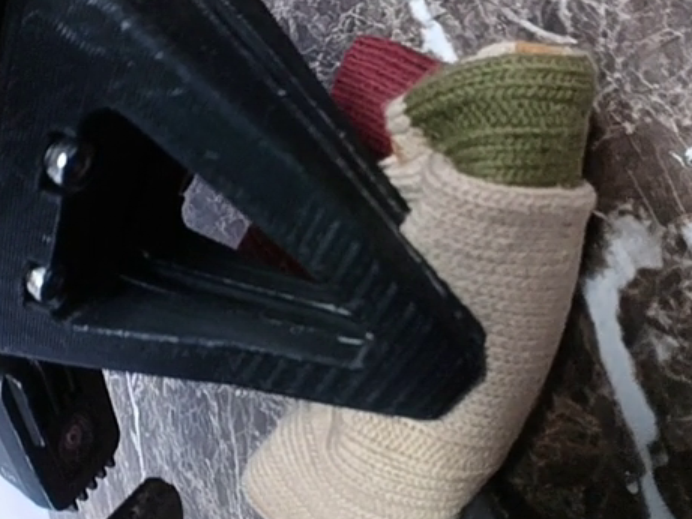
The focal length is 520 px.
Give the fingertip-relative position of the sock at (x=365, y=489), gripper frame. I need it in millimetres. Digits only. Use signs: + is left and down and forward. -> [-7, -15, -8]
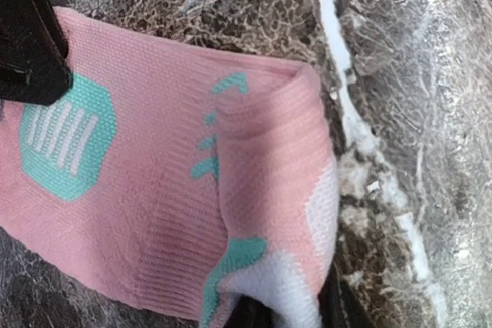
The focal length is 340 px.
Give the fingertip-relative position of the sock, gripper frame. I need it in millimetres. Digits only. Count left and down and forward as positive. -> [+38, -26, +21]
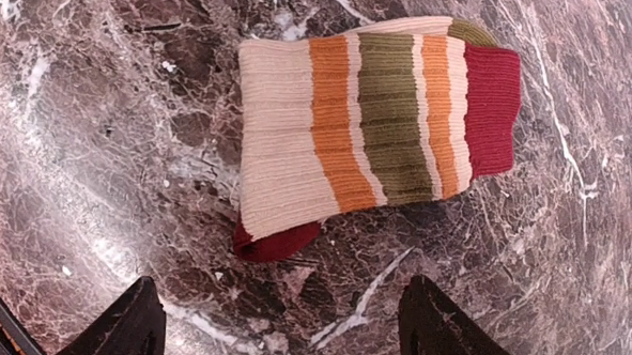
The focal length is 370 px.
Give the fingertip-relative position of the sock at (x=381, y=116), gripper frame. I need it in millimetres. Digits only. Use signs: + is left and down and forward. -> [-46, -24, +91]
